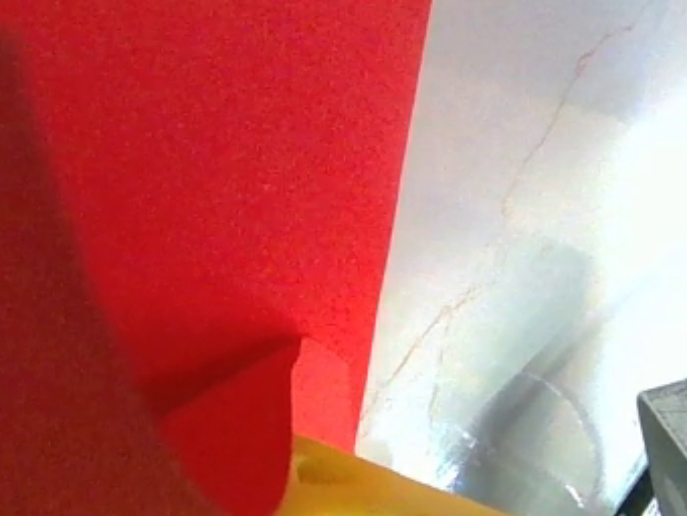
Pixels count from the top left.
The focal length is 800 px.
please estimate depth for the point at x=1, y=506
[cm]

6 cm

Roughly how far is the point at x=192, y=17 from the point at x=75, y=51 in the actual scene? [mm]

11 mm

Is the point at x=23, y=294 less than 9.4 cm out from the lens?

yes

